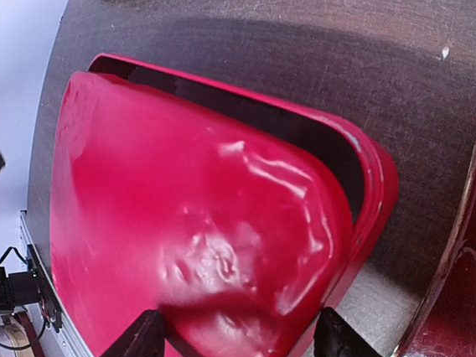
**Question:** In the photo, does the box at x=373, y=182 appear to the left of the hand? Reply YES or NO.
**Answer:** NO

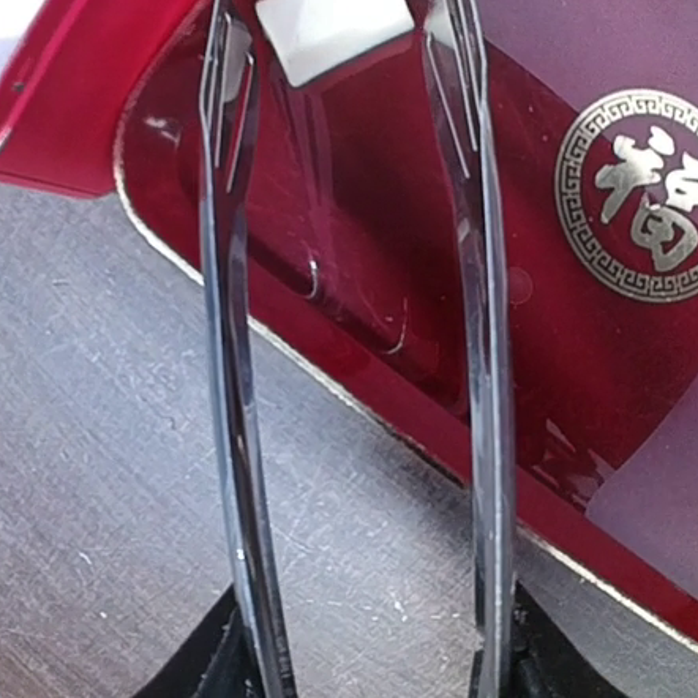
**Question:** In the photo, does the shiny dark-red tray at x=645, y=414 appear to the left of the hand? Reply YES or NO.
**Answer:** NO

